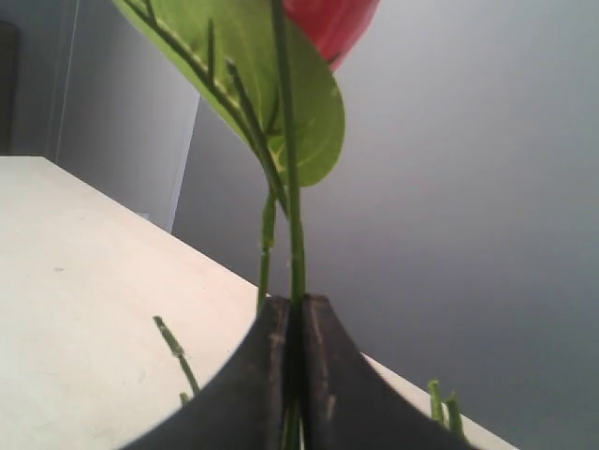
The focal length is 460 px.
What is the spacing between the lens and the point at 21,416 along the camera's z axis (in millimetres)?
347

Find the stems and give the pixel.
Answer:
(291, 216)

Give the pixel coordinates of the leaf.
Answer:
[316, 114]

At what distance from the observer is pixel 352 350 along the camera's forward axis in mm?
89

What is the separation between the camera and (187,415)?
6.7 centimetres

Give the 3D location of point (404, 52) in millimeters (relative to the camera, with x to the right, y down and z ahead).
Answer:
(165, -237, 718)

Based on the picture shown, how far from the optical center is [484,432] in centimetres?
49.5

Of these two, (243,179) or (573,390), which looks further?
(243,179)

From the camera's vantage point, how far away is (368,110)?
753 mm

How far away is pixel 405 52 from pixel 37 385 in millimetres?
636

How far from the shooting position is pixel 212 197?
91.6 centimetres

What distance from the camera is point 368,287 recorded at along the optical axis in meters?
0.782

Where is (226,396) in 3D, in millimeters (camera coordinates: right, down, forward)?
(-11, 30, 73)

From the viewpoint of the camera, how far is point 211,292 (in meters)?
0.601

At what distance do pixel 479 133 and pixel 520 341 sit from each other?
12.10 inches

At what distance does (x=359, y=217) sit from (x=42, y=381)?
20.36 inches

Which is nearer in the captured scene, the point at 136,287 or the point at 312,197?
the point at 136,287

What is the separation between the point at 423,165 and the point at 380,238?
0.138 metres

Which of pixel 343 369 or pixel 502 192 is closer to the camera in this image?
pixel 343 369
